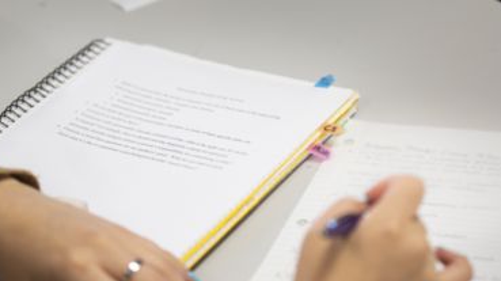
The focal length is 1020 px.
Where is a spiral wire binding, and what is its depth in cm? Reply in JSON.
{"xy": [40, 91], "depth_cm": 90.3}
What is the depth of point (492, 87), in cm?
84.5
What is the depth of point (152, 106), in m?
0.864
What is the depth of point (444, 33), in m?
0.934
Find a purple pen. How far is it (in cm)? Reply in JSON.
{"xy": [342, 226], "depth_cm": 61.6}
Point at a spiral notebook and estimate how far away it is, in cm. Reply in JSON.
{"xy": [163, 139], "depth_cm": 82.2}
